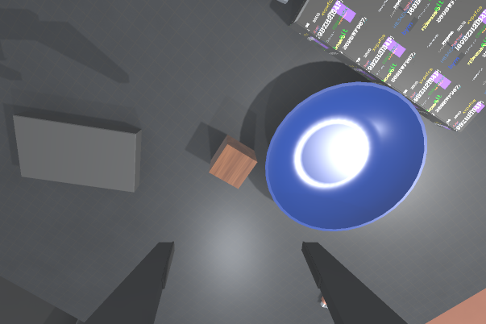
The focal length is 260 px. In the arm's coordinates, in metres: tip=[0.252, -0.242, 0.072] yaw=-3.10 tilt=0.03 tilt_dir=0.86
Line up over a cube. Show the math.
Cube: at (233, 162)
Going straight down, the gripper lands at: (233, 162)
Offset right in the picture ≈ 0.000 m
Offset up in the picture ≈ -0.001 m
Picture right, in the arm's axes = (cos(yaw), sin(yaw)) = (cos(-3.10), sin(-3.10)) = (-0.999, -0.042)
Picture up, in the arm's axes = (-sin(yaw), cos(yaw)) = (0.042, -0.999)
Move = offset right × picture right + offset up × picture up = 0.000 × (-0.999, -0.042) + (-0.001) × (0.042, -0.999) = (0.000, 0.001) m
New position = tip + move = (0.252, -0.242) + (0.000, 0.001) = (0.252, -0.241) m
Length of the move = √(0.000² + 0.001²) = 0.001 m
Lined up already (within 0.02 m)? 0.001 < 0.02, so yes
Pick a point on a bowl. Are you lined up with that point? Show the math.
Bowl: at (346, 156)
Going straight down, the gripper lands at: (233, 162)
Offset right in the picture ≈ 0.132 m
Offset up in the picture ≈ -0.004 m
Picture right, in the arm's axes = (cos(yaw), sin(yaw)) = (cos(-3.10), sin(-3.10)) = (-0.999, -0.042)
Picture up, in the arm's axes = (-sin(yaw), cos(yaw)) = (0.042, -0.999)
Move = offset right × picture right + offset up × picture up = 0.132 × (-0.999, -0.042) + (-0.004) × (0.042, -0.999) = (-0.132, -0.002) m
New position = tip + move = (0.252, -0.242) + (-0.132, -0.002) = (0.120, -0.244) m
Length of the move = √((-0.132)² + (-0.002)²) = 0.132 m
Lined up (within 0.02 m)? 0.132 ≥ 0.02, so no
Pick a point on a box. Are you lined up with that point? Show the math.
Box: at (78, 151)
Going straight down, the gripper lands at: (233, 162)
Offset right in the picture ≈ -0.168 m
Offset up in the picture ≈ 0.003 m
Picture right, in the arm's axes = (cos(yaw), sin(yaw)) = (cos(-3.10), sin(-3.10)) = (-0.999, -0.042)
Picture up, in the arm's axes = (-sin(yaw), cos(yaw)) = (0.042, -0.999)
Move = offset right × picture right + offset up × picture up = -0.168 × (-0.999, -0.042) + 0.003 × (0.042, -0.999) = (0.168, 0.004) m
New position = tip + move = (0.252, -0.242) + (0.168, 0.004) = (0.420, -0.238) m
Length of the move = √(0.168² + 0.004²) = 0.168 m
Lined up (within 0.02 m)? 0.168 ≥ 0.02, so no
